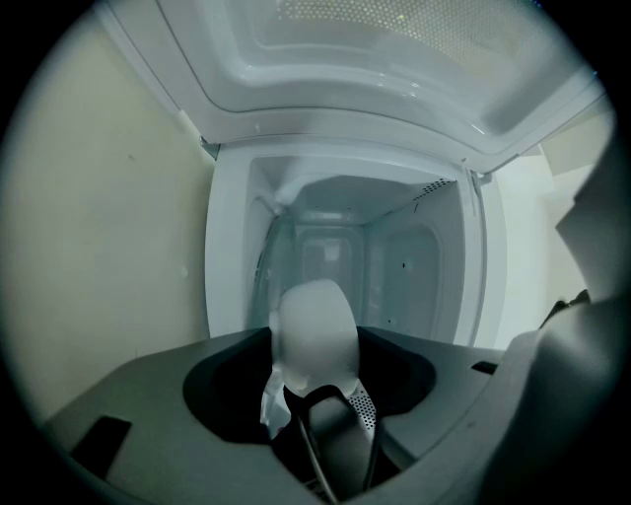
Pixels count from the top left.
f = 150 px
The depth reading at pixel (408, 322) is 7 inches.
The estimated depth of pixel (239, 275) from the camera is 3 inches.
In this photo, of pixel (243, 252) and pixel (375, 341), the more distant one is pixel (243, 252).
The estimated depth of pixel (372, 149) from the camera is 3 inches.
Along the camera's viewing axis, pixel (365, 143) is 3 inches out.
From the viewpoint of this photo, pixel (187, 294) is 3 inches away.
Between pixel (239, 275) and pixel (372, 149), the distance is 5 inches.
